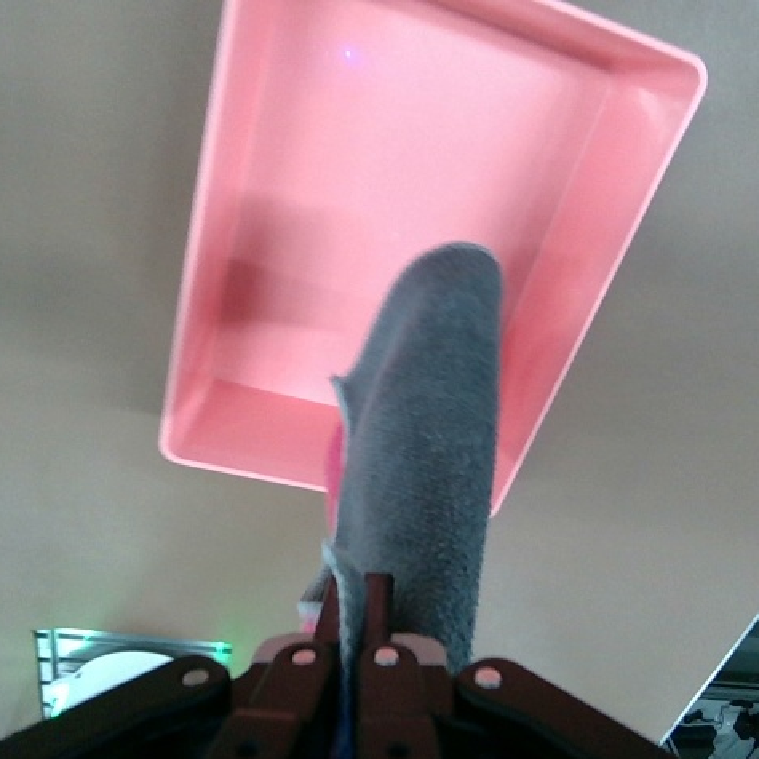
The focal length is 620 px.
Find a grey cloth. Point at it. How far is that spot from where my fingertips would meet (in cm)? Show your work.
Where the fingertips would meet: at (364, 611), depth ≈ 16.4 cm
Grey cloth: at (417, 398), depth ≈ 18.6 cm
Forward = object depth - fingertip depth = 18.6 - 16.4 = 2.2 cm
Right of the fingertips ≈ 1.5 cm
Down from the fingertips ≈ -5.6 cm
Total distance = √(forward² + right² + down²) = √(2.2² + 1.5² + (-5.6)²) = 6.2 cm
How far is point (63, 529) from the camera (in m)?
0.56
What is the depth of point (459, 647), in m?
0.15
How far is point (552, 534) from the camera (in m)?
0.61
